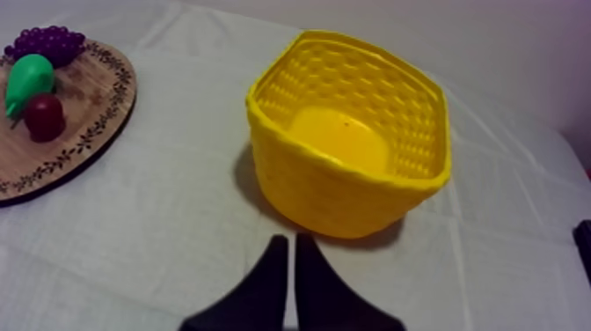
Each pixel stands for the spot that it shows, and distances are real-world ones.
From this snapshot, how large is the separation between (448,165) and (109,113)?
351mm

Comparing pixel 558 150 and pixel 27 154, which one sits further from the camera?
pixel 558 150

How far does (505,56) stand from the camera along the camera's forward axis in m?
0.611

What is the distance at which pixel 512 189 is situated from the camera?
46.4cm

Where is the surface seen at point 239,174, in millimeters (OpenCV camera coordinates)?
(-67, 8, 344)

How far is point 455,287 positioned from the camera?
31.7 centimetres

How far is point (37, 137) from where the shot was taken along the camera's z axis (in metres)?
0.286

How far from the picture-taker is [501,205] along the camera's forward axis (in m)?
0.431

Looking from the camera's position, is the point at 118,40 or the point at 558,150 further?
the point at 558,150

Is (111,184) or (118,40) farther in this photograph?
(118,40)

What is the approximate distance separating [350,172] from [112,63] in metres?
0.360

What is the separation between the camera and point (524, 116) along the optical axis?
0.680m

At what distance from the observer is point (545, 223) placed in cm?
43.8

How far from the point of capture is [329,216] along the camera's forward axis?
28.5cm

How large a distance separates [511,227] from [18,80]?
2.145 feet

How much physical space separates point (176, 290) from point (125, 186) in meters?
0.117

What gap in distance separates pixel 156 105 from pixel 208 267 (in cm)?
21.4

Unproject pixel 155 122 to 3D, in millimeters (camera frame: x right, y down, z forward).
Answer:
(-169, -50, 358)

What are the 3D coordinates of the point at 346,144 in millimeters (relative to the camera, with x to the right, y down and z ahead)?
(50, -27, 416)

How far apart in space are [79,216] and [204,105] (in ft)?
0.667

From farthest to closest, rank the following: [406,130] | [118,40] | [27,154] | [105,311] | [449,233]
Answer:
1. [118,40]
2. [406,130]
3. [449,233]
4. [27,154]
5. [105,311]

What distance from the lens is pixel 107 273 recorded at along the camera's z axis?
0.233 metres

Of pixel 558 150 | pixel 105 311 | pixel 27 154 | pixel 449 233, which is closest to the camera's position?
pixel 105 311
